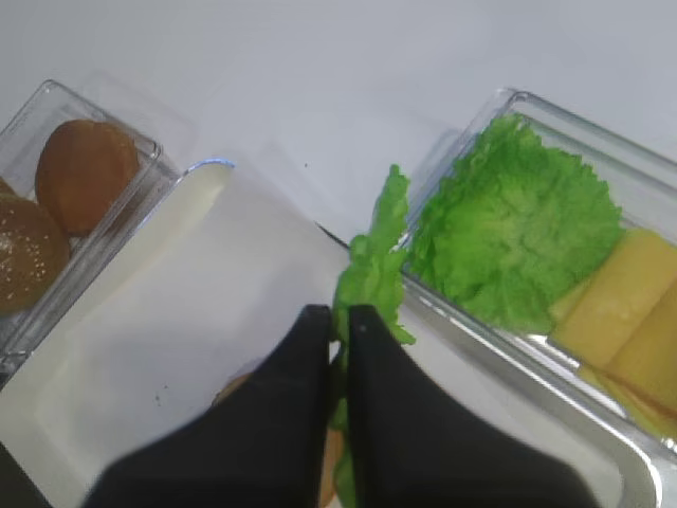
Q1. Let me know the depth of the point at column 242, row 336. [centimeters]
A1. The depth is 36.3 centimeters.

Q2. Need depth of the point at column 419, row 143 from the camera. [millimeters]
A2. It's 383 millimeters away.

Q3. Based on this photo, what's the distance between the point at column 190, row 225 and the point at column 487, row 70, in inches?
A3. Best guess: 10.0 inches.

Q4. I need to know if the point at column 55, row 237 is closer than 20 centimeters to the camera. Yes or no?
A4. no

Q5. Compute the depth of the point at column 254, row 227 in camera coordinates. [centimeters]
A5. The point at column 254, row 227 sits about 38.8 centimeters away.

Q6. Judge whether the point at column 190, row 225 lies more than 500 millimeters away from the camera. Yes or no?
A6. no

